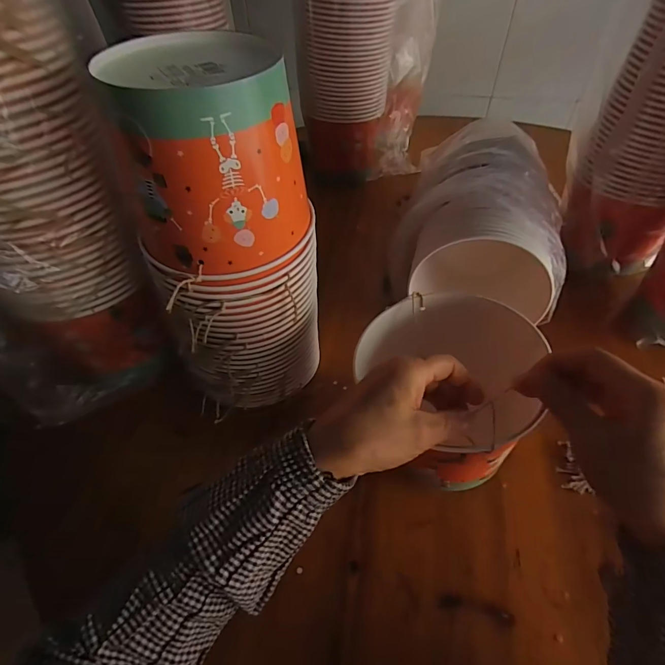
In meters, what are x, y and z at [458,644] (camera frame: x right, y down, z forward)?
(0.102, 0.253, 0.320)

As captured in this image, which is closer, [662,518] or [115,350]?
[662,518]

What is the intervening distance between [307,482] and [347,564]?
181 mm

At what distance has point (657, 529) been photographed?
0.697 ft

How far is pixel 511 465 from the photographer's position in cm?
42.5

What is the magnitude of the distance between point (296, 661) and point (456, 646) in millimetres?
129

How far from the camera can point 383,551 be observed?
14.34 inches

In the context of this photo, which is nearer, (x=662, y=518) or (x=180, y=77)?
(x=662, y=518)

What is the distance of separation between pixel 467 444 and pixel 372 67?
66.9 centimetres

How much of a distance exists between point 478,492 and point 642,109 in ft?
1.60

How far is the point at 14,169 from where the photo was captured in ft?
0.98

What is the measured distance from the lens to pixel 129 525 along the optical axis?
0.47 m

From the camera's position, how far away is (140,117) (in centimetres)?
24.8

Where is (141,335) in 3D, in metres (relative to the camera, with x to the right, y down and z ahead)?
(-0.219, 0.004, 0.454)

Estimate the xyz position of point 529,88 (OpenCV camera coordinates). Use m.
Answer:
(0.560, -0.694, 1.121)

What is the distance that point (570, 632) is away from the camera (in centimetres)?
32.7

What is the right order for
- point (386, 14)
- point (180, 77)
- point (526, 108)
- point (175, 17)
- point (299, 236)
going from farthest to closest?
point (526, 108) > point (386, 14) > point (175, 17) > point (299, 236) > point (180, 77)

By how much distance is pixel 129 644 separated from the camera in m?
0.24

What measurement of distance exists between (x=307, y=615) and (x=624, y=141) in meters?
0.64

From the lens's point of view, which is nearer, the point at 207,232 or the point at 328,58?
the point at 207,232

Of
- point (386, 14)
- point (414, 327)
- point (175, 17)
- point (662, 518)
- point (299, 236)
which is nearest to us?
point (662, 518)

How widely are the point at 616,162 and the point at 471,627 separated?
564mm

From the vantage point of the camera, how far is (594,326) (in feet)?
1.91
